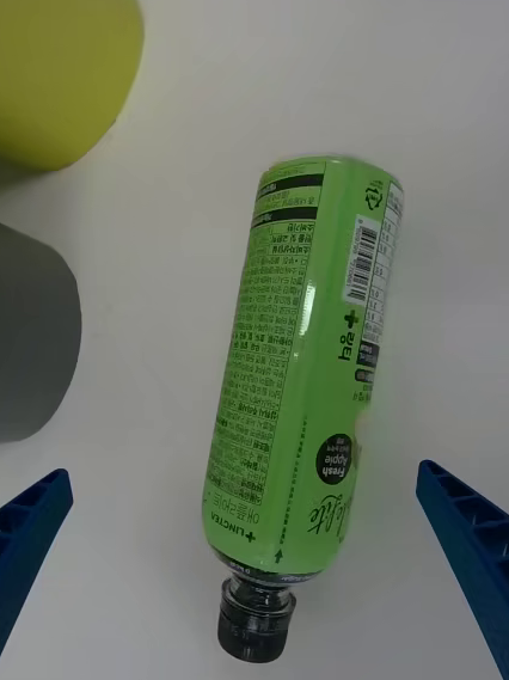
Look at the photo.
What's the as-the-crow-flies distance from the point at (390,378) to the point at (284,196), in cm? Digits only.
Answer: 9.7
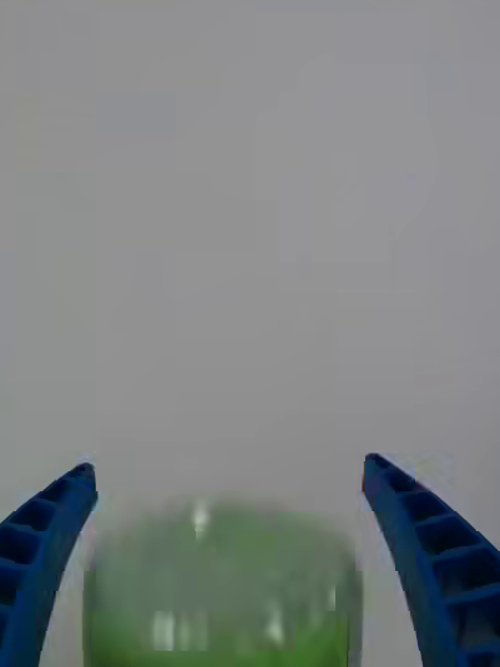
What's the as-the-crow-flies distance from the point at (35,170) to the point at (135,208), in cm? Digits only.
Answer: 3.8
